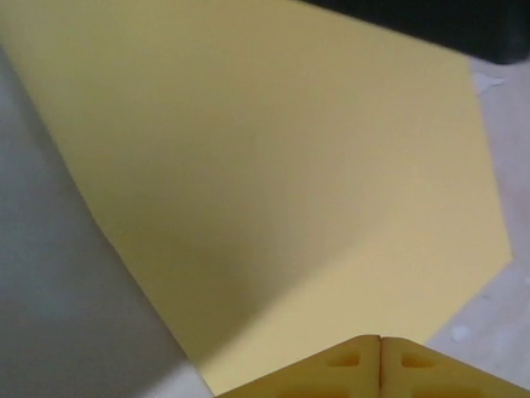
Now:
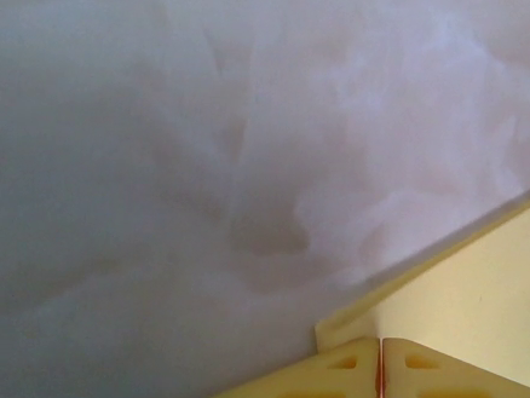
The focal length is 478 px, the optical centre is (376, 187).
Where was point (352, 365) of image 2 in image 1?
on the gripper
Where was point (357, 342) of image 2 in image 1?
on the gripper
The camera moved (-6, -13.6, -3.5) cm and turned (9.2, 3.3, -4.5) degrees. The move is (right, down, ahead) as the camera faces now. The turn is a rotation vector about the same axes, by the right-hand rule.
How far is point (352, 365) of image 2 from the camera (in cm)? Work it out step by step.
In image 1: it moves with the camera, so can't triangulate
Depth by eye ≈ 7.9 cm
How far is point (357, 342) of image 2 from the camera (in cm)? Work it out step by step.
In image 1: it moves with the camera, so can't triangulate
Depth by eye ≈ 8.7 cm
